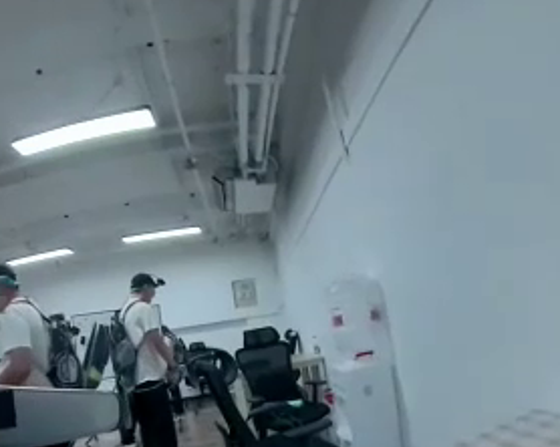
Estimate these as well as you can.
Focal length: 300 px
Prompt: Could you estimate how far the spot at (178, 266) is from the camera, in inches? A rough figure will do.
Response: 183in.

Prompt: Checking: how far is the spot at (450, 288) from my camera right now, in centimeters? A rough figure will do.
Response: Roughly 97cm.

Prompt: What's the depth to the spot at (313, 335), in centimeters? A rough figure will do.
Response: The depth is 322cm.

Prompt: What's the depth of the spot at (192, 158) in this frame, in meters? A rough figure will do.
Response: I'd say 3.07m.

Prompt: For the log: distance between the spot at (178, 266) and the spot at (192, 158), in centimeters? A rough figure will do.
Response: About 216cm, straight-line.

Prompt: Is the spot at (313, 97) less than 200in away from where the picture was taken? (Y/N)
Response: Y.

